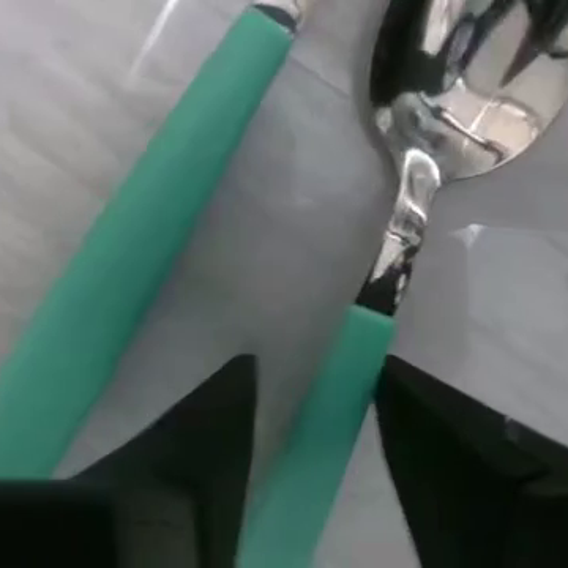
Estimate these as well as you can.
Up/down (gripper camera) from the tool axis to the teal-green handle at x=294, y=502: down
the teal-green handle at x=294, y=502 sideways correction (millimetres; positive means right): -5
